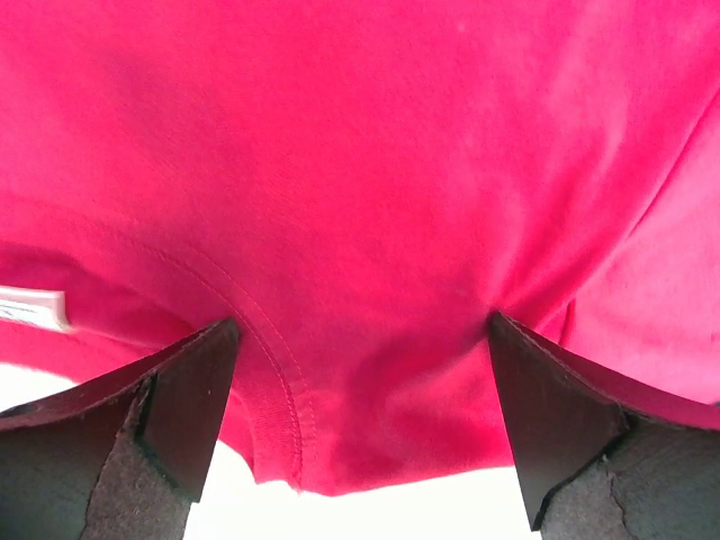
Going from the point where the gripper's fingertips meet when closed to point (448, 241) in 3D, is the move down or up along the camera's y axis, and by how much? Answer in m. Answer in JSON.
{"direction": "up", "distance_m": 0.028}

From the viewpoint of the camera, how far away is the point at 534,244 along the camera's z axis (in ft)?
0.44

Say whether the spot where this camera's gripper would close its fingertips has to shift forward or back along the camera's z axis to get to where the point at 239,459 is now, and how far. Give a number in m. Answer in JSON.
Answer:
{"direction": "forward", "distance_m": 0.026}

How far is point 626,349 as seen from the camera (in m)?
0.15

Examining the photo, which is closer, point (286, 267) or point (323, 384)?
point (286, 267)

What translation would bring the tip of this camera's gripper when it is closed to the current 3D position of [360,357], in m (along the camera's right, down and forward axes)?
(0.000, 0.011, 0.004)

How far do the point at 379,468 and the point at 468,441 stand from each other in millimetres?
36

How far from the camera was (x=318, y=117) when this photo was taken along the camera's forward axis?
0.389 ft

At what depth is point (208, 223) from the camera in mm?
131

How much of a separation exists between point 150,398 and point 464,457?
0.12 metres

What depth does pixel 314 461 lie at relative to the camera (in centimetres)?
16.8

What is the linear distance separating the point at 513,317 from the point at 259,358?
3.34 inches

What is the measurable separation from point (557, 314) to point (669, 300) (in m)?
0.04

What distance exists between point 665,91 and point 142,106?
0.14m

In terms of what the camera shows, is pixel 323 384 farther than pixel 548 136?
Yes

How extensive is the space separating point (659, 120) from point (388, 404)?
12.2 centimetres

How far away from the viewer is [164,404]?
9.5 cm

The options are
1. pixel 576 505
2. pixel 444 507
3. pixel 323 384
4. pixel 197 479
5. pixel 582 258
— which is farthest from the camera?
pixel 444 507

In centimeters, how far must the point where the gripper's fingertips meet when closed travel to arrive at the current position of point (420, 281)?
2.6

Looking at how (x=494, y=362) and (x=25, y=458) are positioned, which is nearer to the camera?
(x=25, y=458)

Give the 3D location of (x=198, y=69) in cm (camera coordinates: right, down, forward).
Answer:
(-4.2, -5.1, 10.9)

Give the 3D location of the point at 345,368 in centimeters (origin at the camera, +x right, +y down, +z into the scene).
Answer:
(-0.7, 3.4, 15.5)

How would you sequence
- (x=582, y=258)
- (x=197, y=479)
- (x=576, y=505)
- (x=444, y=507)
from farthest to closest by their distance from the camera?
(x=444, y=507) > (x=582, y=258) > (x=197, y=479) > (x=576, y=505)

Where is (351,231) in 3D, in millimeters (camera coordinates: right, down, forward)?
(-4, -12, 132)

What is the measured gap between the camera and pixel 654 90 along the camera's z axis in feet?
0.38

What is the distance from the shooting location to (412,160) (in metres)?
0.12

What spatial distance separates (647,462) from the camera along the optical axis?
65 millimetres
